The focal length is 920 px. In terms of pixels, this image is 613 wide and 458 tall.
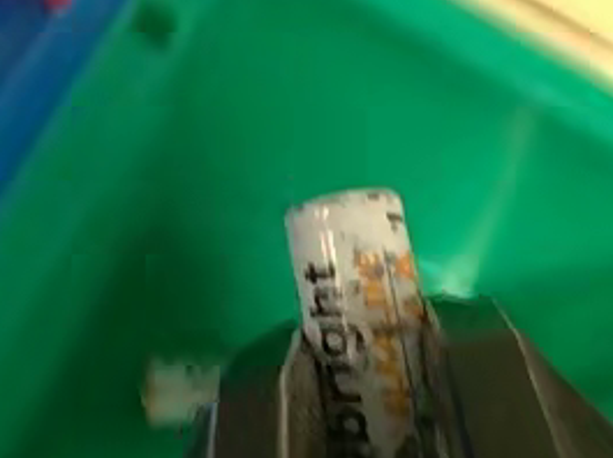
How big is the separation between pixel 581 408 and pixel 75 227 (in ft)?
0.26

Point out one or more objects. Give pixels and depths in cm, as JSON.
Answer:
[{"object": "battery", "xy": [371, 429], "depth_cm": 9.3}]

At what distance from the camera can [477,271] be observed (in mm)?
201

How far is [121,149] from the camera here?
13.5 cm

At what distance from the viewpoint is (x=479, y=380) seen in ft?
0.25

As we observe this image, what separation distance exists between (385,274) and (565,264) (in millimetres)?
101

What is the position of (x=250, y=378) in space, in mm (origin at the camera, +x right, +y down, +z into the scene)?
(-5, 14, 85)

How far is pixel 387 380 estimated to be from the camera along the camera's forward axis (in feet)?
0.31

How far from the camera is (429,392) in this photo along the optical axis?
0.09 m

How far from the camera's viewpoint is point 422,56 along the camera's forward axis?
6.16 inches

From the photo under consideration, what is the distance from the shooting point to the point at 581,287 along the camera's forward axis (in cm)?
18.8

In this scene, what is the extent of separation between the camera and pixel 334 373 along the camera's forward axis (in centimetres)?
9.4

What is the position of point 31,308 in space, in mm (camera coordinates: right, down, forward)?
(-38, 11, 126)

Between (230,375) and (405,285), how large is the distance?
0.071 ft
